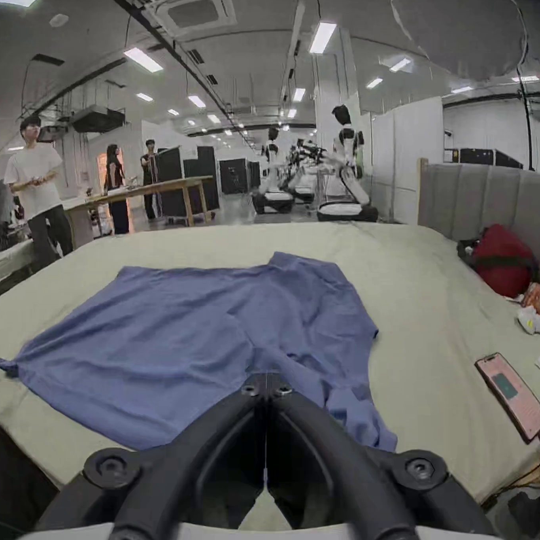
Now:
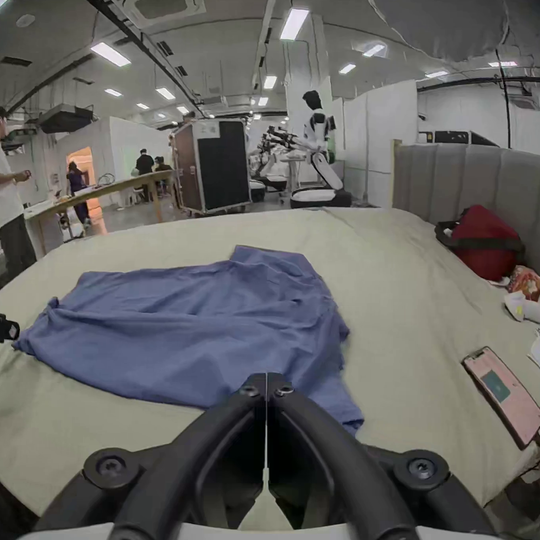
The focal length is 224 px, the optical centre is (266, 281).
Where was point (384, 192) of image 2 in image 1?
[410, 209]
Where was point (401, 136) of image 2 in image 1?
[428, 155]
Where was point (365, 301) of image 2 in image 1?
[390, 308]
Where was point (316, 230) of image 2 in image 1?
[345, 242]
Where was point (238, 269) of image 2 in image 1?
[278, 272]
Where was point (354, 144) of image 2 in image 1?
[381, 161]
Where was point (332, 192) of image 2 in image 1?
[358, 206]
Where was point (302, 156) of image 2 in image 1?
[330, 170]
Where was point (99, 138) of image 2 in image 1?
[130, 141]
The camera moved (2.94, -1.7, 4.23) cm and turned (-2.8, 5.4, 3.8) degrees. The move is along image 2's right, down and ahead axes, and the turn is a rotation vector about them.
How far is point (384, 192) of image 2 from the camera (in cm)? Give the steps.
In image 1: (410, 209)
Lens distortion: too large to triangulate
Depth ~ 257.1 cm
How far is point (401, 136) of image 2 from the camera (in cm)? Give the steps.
In image 1: (428, 155)
Lens distortion: too large to triangulate
Depth ~ 194.4 cm
